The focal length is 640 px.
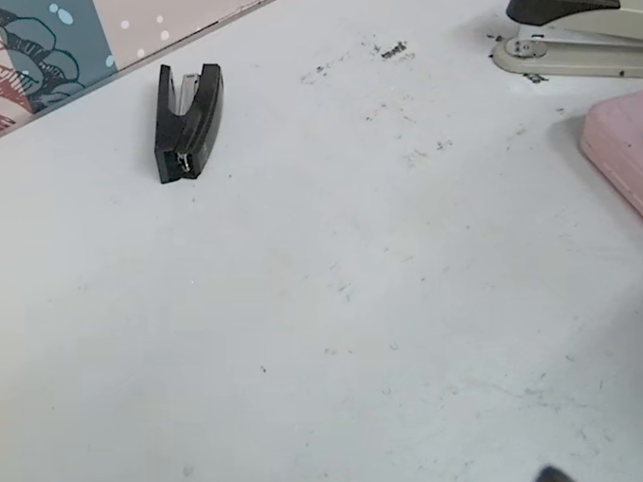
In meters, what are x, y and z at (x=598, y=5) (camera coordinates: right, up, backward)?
(0.182, 0.151, -0.455)

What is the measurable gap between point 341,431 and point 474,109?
0.246 metres

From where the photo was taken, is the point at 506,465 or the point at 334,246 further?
the point at 334,246

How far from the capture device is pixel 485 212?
1.353 feet

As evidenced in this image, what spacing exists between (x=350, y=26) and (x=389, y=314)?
0.284 meters

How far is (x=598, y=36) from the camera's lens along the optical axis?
0.475m

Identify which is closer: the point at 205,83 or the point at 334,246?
the point at 334,246

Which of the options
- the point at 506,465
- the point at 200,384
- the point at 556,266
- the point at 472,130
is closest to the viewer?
the point at 506,465

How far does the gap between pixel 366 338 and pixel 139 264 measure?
0.475 ft

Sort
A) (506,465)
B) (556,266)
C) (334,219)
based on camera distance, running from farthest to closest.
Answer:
1. (334,219)
2. (556,266)
3. (506,465)

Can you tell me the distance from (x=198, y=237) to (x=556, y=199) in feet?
0.712

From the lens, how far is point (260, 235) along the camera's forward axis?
40.7 cm

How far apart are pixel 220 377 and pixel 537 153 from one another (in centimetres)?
24.5

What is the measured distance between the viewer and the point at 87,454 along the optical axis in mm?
321

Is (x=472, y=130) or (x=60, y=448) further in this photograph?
(x=472, y=130)

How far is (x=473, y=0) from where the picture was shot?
1.869 feet

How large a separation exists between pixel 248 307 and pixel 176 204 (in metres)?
0.098

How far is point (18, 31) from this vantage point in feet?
1.621

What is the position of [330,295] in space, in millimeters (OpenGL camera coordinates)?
(1, -27, -377)

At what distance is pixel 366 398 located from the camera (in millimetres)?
338

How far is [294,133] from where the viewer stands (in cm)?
46.9

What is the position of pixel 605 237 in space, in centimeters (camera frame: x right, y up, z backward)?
(15.2, 0.6, -39.6)

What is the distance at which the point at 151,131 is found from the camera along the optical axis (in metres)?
0.480
